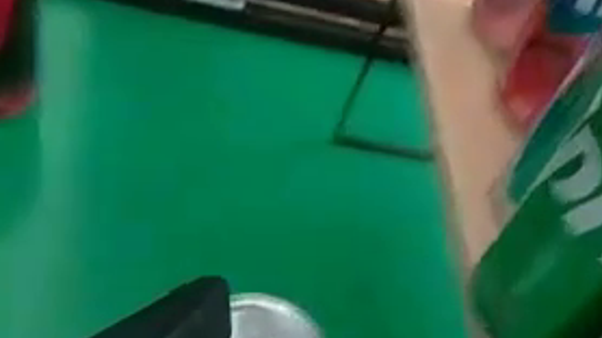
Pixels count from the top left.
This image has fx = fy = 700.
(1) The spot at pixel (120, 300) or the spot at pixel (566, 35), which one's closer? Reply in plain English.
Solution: Depth-wise, of the spot at pixel (566, 35) and the spot at pixel (120, 300), the nearer is the spot at pixel (566, 35).
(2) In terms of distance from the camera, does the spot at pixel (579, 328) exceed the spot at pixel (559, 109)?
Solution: No.
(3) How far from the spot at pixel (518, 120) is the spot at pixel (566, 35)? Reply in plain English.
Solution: The straight-line distance between the spot at pixel (566, 35) and the spot at pixel (518, 120) is 0.055 m.
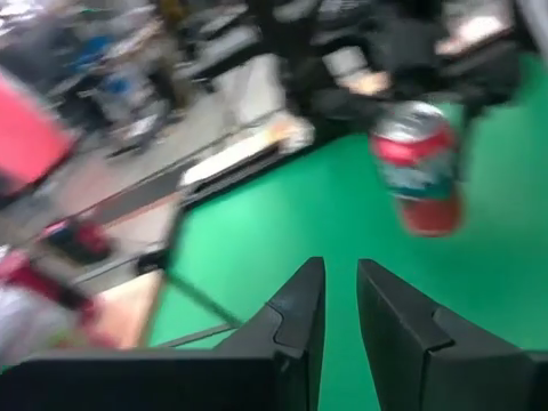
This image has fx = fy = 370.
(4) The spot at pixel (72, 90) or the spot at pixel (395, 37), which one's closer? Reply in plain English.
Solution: Depth-wise, of the spot at pixel (395, 37) and the spot at pixel (72, 90), the nearer is the spot at pixel (395, 37).
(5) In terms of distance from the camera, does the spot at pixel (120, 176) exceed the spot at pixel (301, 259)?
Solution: Yes.
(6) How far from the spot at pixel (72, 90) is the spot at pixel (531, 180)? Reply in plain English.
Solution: The straight-line distance between the spot at pixel (531, 180) and the spot at pixel (72, 90) is 4.300 m.
